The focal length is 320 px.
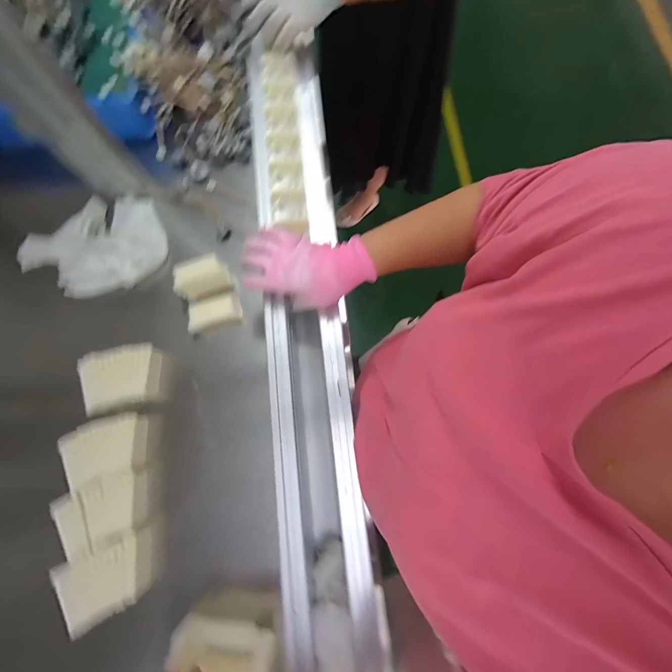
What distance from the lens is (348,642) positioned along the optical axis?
36.5cm

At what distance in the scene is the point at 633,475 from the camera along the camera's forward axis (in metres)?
0.154

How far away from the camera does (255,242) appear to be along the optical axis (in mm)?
414

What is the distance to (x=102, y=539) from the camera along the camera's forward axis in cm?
45.4

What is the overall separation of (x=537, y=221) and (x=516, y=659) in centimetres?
26.8

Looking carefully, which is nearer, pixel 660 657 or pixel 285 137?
pixel 660 657

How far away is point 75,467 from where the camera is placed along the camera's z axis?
1.538ft

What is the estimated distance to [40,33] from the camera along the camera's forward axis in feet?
2.048

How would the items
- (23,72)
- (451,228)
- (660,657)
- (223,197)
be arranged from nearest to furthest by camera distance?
(660,657) → (451,228) → (23,72) → (223,197)

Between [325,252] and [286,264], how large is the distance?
0.166 ft

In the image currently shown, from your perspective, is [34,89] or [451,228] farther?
[34,89]

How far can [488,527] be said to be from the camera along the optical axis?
199 mm

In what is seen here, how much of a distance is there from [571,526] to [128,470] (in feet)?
1.828

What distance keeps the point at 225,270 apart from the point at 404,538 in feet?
1.550

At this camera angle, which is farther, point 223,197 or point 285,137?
point 223,197

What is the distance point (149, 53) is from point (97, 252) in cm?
37.6

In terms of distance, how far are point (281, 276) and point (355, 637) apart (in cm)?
43.8

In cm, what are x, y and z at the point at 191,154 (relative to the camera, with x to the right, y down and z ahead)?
(-28.8, -36.1, 63.0)

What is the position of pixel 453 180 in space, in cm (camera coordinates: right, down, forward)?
(57.1, -75.1, 153.4)

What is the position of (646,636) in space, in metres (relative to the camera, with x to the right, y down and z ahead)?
(0.134, 0.130, 0.137)

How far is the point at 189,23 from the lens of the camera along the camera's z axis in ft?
2.138

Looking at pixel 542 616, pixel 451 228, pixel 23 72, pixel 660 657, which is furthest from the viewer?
pixel 23 72

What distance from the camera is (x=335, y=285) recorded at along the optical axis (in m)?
0.393
